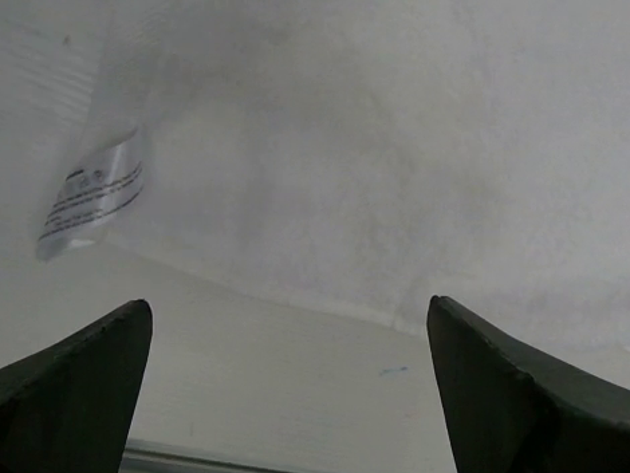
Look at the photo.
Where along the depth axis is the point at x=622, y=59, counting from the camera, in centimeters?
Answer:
23.0
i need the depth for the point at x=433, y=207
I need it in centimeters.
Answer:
24.6
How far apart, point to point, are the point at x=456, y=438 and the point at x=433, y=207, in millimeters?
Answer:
137
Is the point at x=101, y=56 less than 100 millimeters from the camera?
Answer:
Nope
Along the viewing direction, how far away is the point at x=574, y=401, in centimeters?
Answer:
7.8
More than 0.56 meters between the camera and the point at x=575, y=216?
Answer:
Nope
